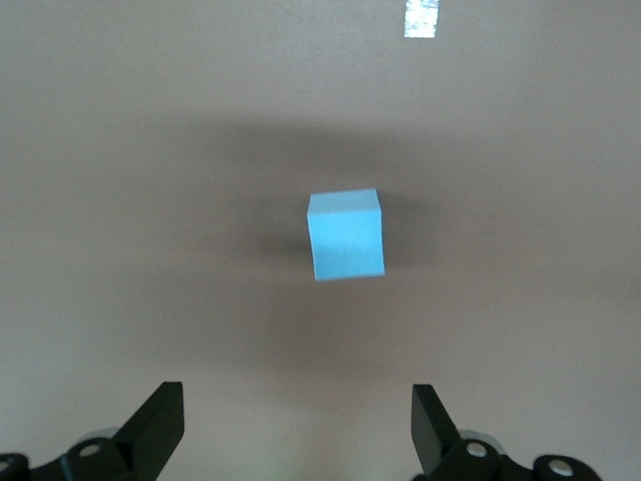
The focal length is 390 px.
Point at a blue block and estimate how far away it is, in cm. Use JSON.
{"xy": [344, 219], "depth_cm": 31.5}
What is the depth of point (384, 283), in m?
0.410
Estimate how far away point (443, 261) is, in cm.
39.7
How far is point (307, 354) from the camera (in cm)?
45.1
